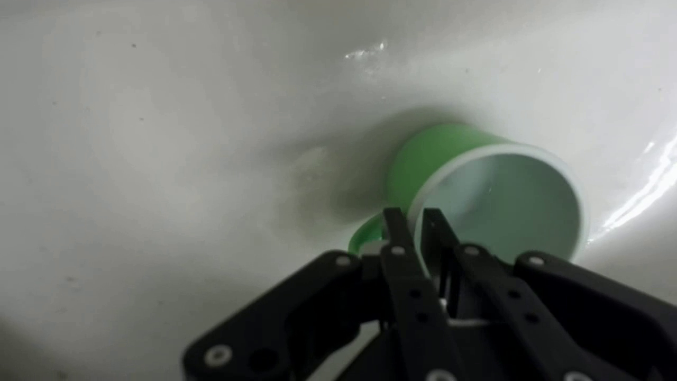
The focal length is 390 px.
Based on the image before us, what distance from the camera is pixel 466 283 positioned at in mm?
115

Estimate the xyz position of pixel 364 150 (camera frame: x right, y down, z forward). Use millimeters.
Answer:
(12, -22, 213)

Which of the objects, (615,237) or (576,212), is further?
(615,237)

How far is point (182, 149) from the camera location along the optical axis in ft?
0.64

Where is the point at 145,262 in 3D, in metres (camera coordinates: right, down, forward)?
(-0.093, 0.034, 0.185)

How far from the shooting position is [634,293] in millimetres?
105

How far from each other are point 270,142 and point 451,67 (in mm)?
103

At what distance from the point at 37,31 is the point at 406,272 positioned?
177mm

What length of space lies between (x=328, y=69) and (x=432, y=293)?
0.14 m

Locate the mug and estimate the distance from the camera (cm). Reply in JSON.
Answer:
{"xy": [433, 154], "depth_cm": 17.5}

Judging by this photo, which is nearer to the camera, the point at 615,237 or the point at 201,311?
the point at 201,311

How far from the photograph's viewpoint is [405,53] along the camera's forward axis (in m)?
0.20

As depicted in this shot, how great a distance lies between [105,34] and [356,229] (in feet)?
0.51

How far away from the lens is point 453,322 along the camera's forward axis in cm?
9.7

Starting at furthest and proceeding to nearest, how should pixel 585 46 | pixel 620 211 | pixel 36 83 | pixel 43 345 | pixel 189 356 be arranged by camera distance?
pixel 620 211, pixel 585 46, pixel 36 83, pixel 43 345, pixel 189 356

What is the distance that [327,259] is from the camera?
4.75 inches

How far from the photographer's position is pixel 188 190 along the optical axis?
0.20 metres

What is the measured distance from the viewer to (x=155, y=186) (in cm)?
19.4
